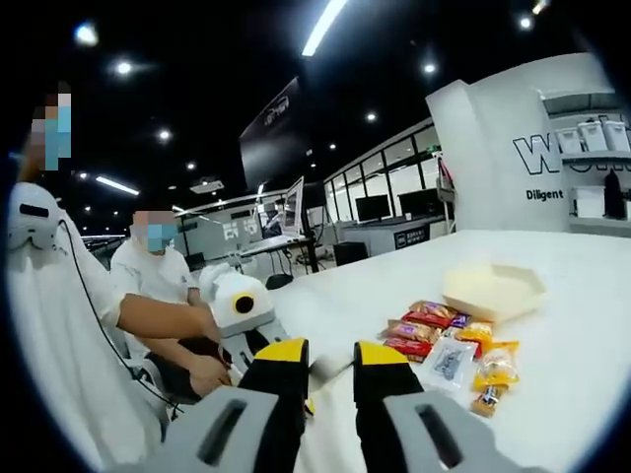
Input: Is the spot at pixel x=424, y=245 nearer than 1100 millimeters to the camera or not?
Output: yep
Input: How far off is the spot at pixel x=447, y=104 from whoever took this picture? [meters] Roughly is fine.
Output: Depth: 1.92 meters.
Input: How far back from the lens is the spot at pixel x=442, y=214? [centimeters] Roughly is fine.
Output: I'd say 251 centimeters.
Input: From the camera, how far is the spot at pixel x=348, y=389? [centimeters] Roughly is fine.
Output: Roughly 19 centimeters from the viewpoint.
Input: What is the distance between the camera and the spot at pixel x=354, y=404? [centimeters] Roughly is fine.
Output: Depth: 17 centimeters.
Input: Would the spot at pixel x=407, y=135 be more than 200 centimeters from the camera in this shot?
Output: yep
